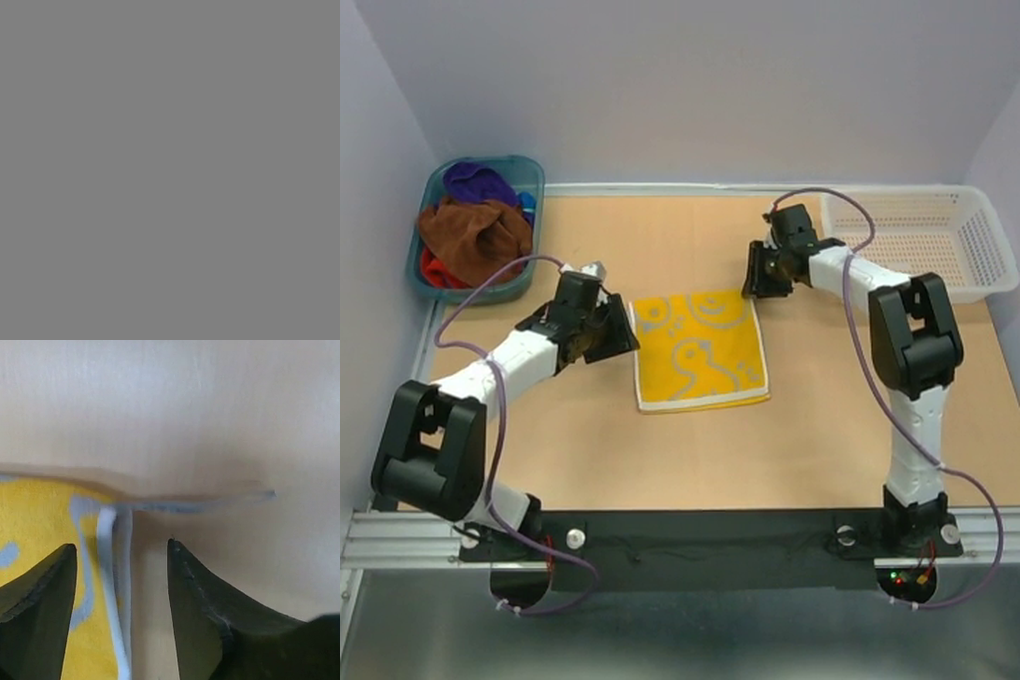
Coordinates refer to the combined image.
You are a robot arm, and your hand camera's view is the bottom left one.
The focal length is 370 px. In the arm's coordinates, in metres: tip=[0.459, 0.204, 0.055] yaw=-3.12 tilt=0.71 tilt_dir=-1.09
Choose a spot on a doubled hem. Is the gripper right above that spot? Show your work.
Doubled hem: pixel (119, 558)
Going straight down, the gripper lands at: (132, 541)
Gap right in the picture ≈ -0.006 m
Gap up in the picture ≈ -0.008 m
Picture right, in the arm's axes = (cos(yaw), sin(yaw)) = (cos(-3.12), sin(-3.12)) = (-1.000, -0.022)
Picture up, in the arm's axes = (-sin(yaw), cos(yaw)) = (0.022, -1.000)
Move = gap right · picture right + gap up · picture up = -0.006 · (-1.000, -0.022) + (-0.008) · (0.022, -1.000) = (0.006, 0.008) m
Target = tip + move = (0.459, 0.204) + (0.006, 0.008) = (0.465, 0.212) m
Length of the move = √(0.006² + 0.008²) = 0.010 m
Lined up (within 0.02 m)? 0.010 < 0.02, so yes
